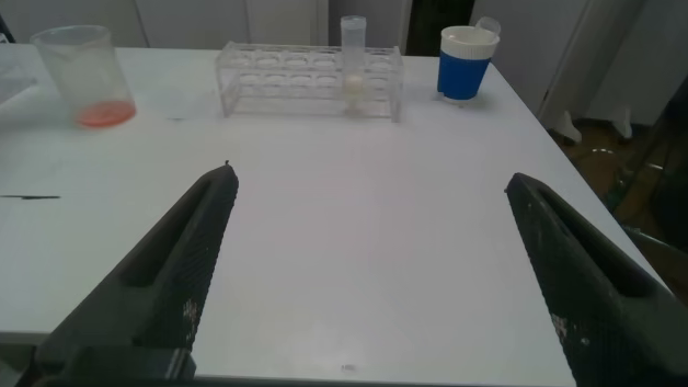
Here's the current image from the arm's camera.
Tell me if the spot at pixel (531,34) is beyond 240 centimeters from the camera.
no

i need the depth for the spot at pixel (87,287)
about 27.7 centimeters

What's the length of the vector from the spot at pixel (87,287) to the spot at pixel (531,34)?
about 167.5 centimeters

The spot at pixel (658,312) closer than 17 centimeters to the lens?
yes

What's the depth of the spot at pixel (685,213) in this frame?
about 123.3 centimeters

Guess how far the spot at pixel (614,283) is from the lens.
about 7.9 centimeters

